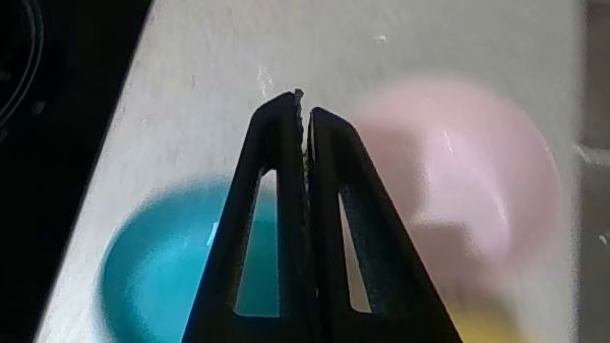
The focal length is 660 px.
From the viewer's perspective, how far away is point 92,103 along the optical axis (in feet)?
1.317

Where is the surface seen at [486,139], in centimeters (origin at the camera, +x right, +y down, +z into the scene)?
(10.5, -1.9, 40.0)

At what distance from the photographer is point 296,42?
0.427 meters

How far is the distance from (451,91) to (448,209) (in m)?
0.071

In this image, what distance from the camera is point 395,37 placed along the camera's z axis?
1.418ft

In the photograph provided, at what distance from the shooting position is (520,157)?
1.304ft

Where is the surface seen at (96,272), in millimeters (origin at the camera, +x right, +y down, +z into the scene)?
(-116, 56, 359)

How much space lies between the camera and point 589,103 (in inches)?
16.58

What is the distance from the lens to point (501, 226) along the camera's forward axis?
0.385 m

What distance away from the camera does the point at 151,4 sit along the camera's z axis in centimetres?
43.5

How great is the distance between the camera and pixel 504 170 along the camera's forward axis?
39.7 cm

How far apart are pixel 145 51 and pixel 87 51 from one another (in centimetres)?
3.9

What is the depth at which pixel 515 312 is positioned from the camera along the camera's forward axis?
36.5 cm

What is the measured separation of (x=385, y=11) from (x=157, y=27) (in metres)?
0.151

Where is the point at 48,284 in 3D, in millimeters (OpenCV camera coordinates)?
(-142, 62, 355)

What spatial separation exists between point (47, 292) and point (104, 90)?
0.130m

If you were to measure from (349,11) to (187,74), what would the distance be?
0.379 feet

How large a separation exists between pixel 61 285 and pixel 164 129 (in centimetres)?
10.8
